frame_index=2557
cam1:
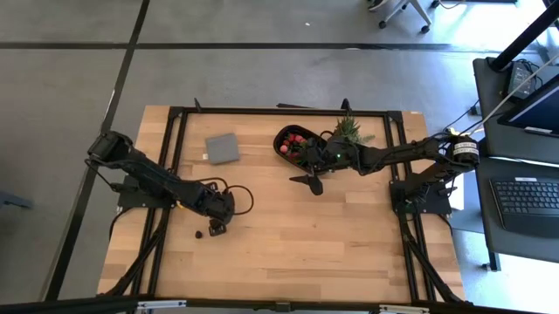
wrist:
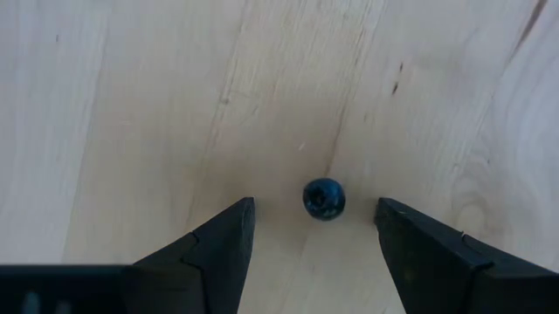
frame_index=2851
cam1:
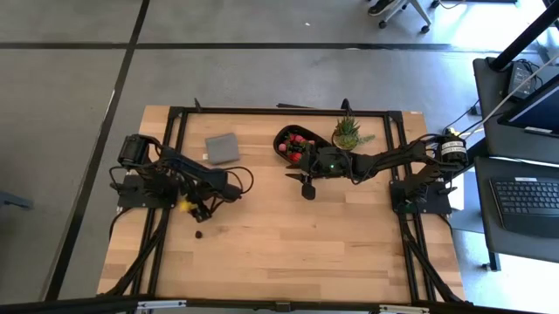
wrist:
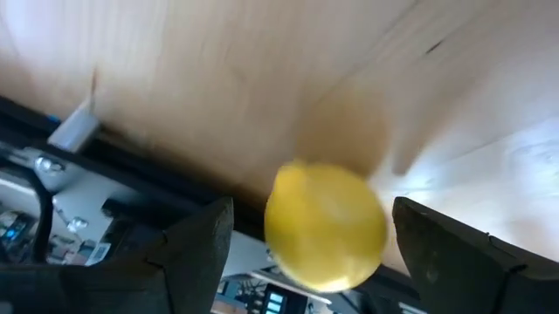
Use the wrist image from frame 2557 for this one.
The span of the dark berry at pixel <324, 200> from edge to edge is 1.5 centimetres.
